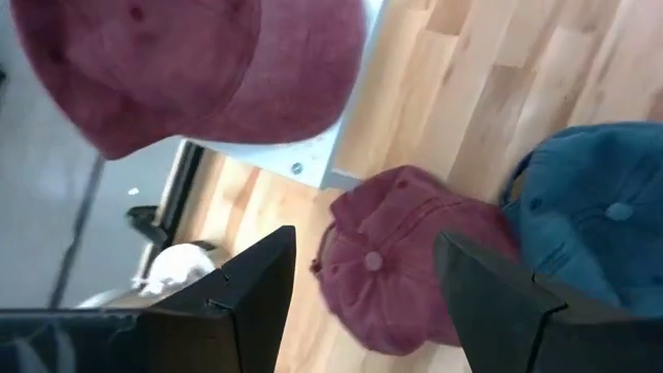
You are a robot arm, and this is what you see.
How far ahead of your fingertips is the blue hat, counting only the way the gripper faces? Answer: 162 mm
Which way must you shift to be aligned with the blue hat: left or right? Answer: Right
